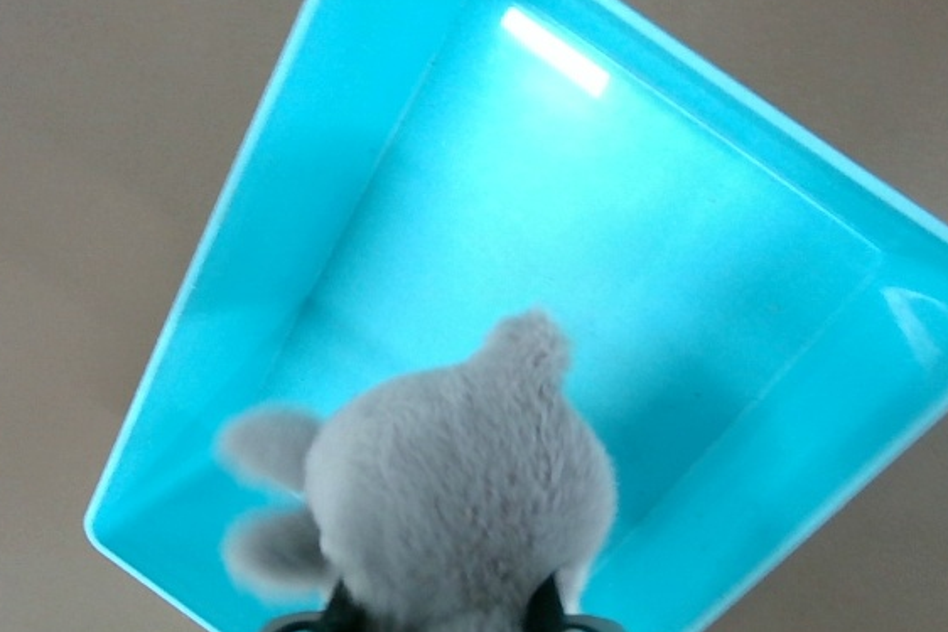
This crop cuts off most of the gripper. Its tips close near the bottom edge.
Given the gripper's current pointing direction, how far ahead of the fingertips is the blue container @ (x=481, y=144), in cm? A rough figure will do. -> About 16 cm.
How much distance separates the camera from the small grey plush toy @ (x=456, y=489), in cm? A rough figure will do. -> Somewhere near 13 cm.
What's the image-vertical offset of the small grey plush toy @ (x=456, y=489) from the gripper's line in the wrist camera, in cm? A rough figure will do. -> 4 cm up.
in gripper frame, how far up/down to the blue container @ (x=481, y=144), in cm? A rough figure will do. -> You'd move 15 cm up.
